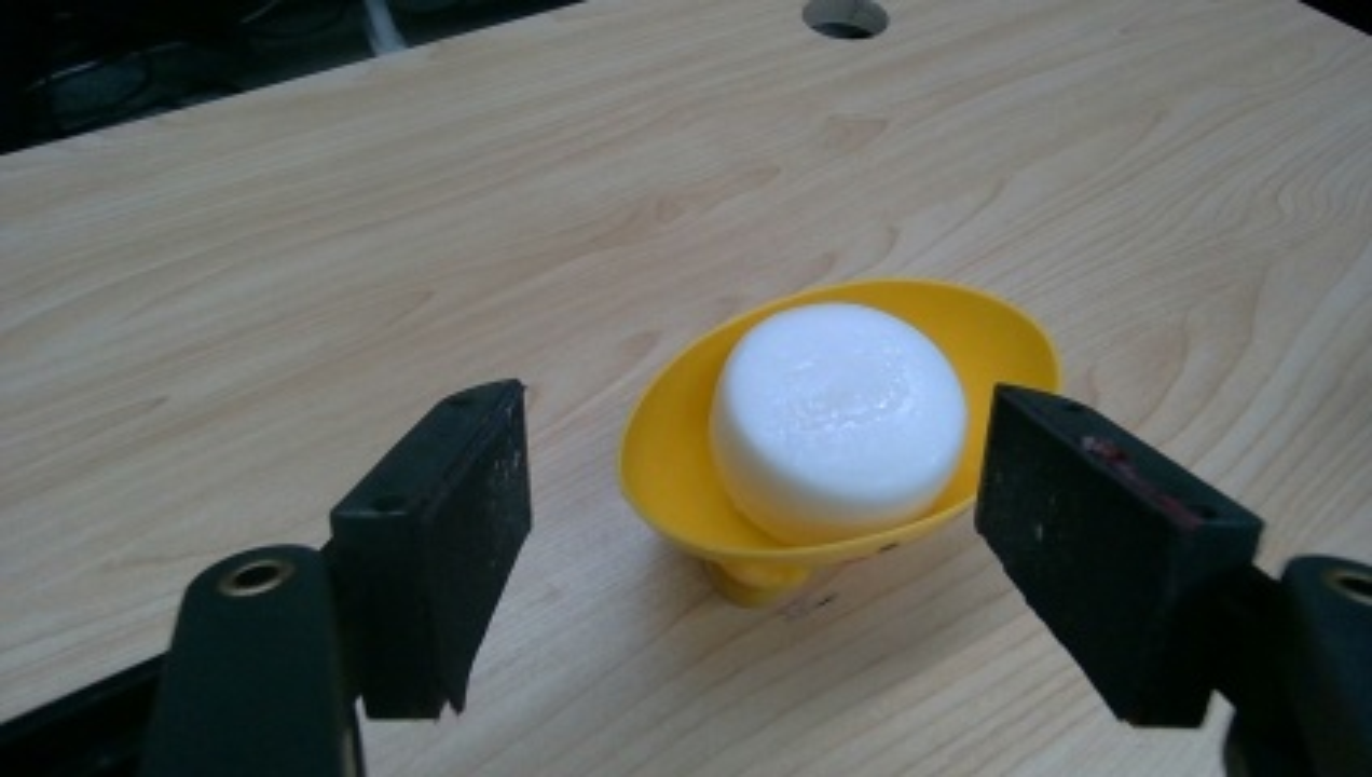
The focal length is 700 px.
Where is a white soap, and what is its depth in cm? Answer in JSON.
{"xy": [839, 406], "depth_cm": 17.5}
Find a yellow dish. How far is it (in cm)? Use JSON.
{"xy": [991, 341], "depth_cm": 20.5}
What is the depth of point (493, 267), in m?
0.285
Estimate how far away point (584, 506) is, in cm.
22.6
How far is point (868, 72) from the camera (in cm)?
36.9
